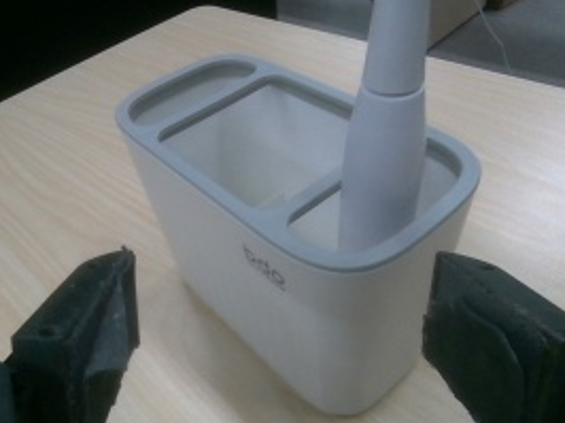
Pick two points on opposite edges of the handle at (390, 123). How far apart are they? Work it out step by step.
Physical size ≈ 1.9 cm
Edge pixels: (352, 119), (426, 127)
Size in the image = sqrt((426 - 352)^2 + (127 - 119)^2) = 74 px
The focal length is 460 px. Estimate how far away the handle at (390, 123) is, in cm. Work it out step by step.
Distance from the camera = focal length * physical size / size in the image = 460 * 1.9 / 74 = 11.8 cm
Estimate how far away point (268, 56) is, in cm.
46.7
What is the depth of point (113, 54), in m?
0.526
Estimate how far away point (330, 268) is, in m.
0.128
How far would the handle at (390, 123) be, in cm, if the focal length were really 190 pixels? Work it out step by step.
Distance from the camera = focal length * physical size / size in the image = 190 * 1.9 / 74 = 4.9 cm
